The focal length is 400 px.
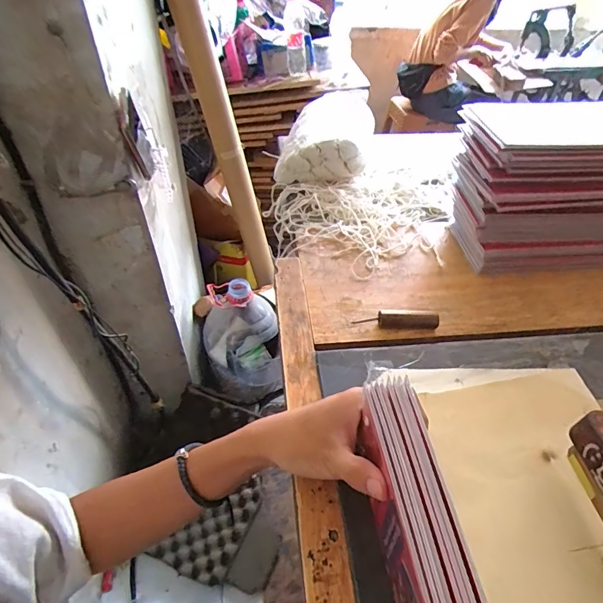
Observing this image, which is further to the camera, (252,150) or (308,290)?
(252,150)

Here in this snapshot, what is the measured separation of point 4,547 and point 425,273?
1.640ft

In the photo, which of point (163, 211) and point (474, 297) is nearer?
point (474, 297)

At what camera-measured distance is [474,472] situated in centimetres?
34.7

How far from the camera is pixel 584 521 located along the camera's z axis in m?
0.317

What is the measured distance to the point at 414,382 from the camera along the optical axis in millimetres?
406

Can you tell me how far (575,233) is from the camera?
0.523 meters

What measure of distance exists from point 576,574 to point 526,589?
38 mm

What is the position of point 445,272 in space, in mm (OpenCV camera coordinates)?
(193, -39, 538)

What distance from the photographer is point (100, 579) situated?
103.1 cm

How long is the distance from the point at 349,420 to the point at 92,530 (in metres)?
0.261

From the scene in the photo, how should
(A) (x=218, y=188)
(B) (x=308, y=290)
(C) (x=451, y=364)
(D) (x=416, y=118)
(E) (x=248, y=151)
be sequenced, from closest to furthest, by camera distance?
(C) (x=451, y=364) → (B) (x=308, y=290) → (A) (x=218, y=188) → (E) (x=248, y=151) → (D) (x=416, y=118)

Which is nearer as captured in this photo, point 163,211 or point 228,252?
point 163,211

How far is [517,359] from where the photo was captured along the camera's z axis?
1.413ft

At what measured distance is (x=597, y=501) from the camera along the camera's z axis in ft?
1.023

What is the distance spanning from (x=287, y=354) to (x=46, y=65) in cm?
59.1

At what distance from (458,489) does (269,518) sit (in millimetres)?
903

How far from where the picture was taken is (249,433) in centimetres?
33.8

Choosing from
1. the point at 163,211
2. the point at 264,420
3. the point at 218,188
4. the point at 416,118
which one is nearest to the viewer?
the point at 264,420

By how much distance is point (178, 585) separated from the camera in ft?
3.343

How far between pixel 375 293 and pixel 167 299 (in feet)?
2.053

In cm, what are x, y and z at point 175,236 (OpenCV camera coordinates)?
(-32.5, -16.7, 103.4)

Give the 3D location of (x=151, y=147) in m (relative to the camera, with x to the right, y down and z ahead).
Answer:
(-0.294, -0.300, 0.786)
